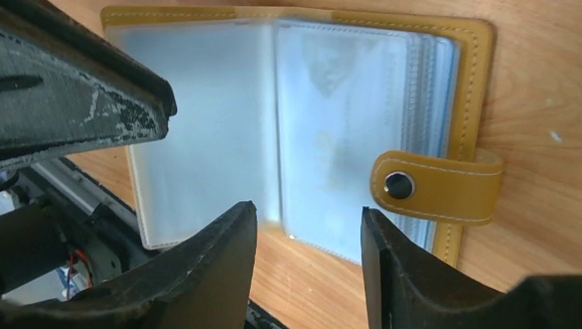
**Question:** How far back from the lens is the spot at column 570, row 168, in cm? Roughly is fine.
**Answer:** Around 12 cm

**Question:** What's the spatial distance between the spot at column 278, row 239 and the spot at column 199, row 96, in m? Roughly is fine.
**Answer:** Around 0.09 m

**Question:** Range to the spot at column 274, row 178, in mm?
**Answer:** Around 195 mm

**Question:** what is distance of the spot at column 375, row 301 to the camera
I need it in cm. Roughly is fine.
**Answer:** Around 10 cm

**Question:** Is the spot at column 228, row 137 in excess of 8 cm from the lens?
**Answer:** Yes

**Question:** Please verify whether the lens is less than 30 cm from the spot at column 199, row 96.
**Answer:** Yes

